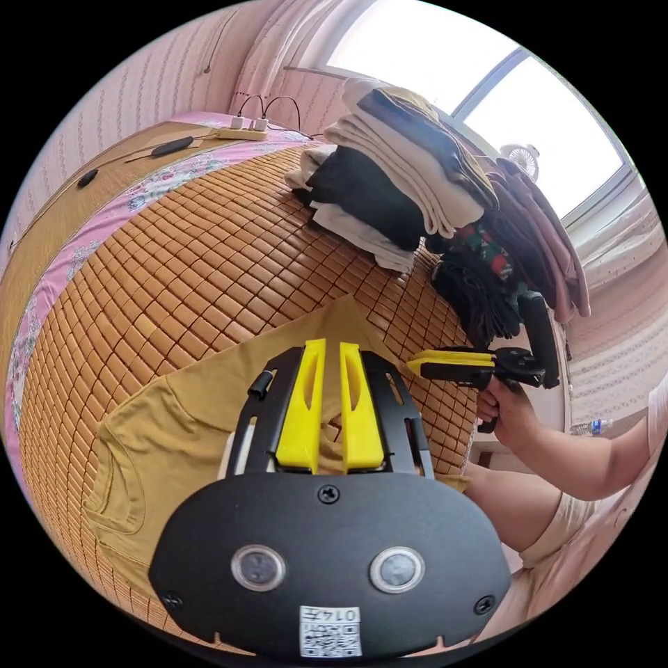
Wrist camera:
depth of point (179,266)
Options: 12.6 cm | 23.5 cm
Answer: 23.5 cm
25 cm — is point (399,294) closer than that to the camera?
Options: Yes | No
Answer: No
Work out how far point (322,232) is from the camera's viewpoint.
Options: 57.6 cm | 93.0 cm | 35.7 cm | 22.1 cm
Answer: 35.7 cm
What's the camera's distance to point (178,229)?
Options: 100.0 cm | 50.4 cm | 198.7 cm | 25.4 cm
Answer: 25.4 cm
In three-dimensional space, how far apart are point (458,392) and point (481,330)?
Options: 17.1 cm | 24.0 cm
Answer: 17.1 cm
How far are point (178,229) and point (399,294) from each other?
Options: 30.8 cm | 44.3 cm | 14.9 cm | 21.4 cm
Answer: 44.3 cm
